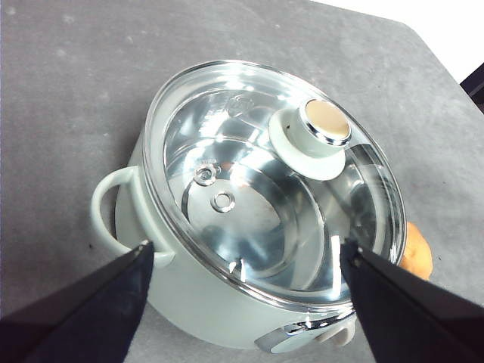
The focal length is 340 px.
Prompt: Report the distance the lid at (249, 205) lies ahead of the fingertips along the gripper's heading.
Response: 255 mm

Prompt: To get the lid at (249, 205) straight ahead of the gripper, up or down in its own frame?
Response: down

